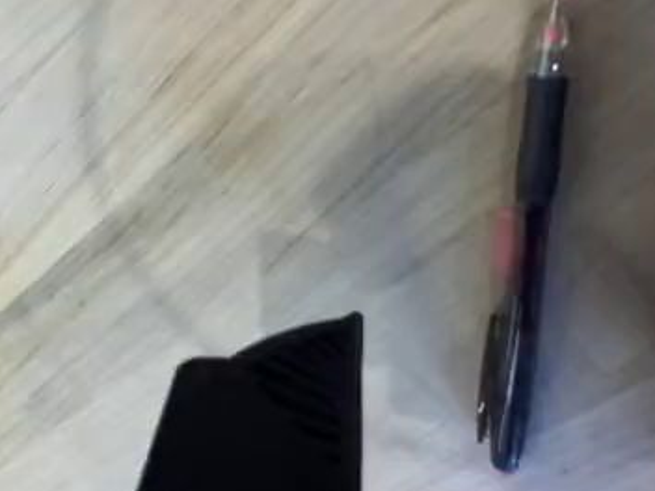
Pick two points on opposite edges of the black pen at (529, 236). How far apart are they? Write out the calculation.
Real size ≈ 13.9 cm
Endpoints: (493, 463), (564, 17)
Size in pixels = √((564 - 493)² + (463 - 17)²) = 452 px
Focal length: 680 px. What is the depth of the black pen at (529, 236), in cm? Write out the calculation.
Distance = focal length × real size / size in pixels = 680 × 13.9 / 452 = 20.9 cm
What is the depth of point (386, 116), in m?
0.196
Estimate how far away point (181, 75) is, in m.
0.201
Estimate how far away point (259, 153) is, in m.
0.207
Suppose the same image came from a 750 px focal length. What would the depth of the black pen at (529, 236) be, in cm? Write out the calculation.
Distance = focal length × real size / size in pixels = 750 × 13.9 / 452 = 23.1 cm
